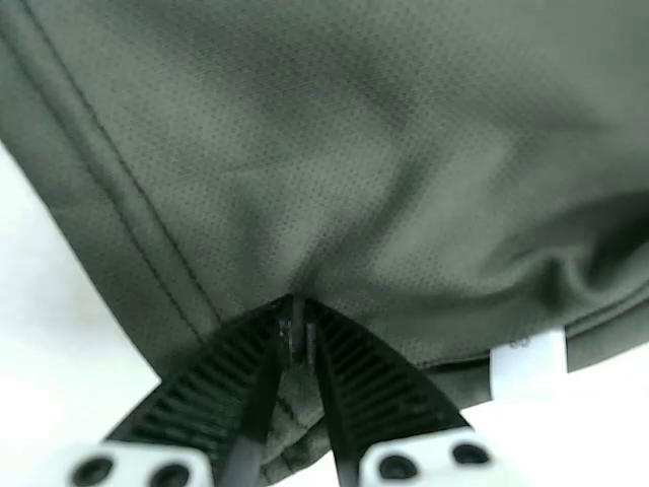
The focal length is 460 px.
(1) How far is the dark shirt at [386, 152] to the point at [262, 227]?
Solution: 1.3 inches
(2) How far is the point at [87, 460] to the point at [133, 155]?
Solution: 2.4 inches
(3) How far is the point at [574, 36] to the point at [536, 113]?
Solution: 0.7 inches
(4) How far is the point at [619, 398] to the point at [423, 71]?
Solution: 4.7 inches
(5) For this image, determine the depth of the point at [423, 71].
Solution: 3.8 inches
